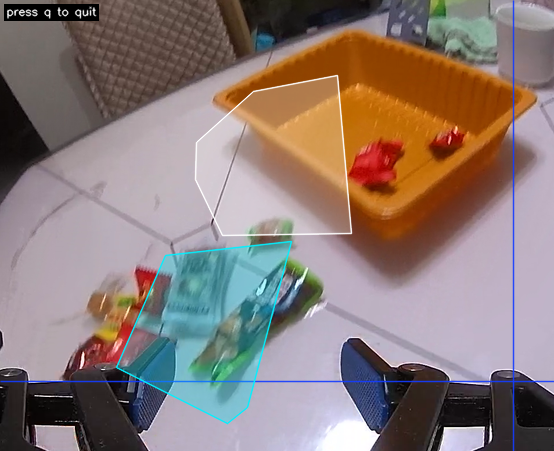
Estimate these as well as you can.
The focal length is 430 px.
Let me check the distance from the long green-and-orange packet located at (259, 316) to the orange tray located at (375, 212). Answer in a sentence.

My estimate is 11.1cm.

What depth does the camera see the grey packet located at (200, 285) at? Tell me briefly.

Close to 34.3cm.

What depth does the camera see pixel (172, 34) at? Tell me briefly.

Roughly 113.2cm.

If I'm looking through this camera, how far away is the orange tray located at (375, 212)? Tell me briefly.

Depth: 29.3cm.

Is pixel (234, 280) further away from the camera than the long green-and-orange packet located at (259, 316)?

yes

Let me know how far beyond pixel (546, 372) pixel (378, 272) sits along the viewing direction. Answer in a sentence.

Pixel (378, 272) is 9.5cm farther back.

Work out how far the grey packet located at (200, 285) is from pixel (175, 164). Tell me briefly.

Roughly 22.4cm in a straight line.

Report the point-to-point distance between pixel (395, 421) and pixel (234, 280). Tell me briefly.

Close to 30.5cm.

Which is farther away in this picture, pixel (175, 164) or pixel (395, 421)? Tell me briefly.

Probably pixel (175, 164).

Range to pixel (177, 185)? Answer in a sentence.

That's 48.8cm.

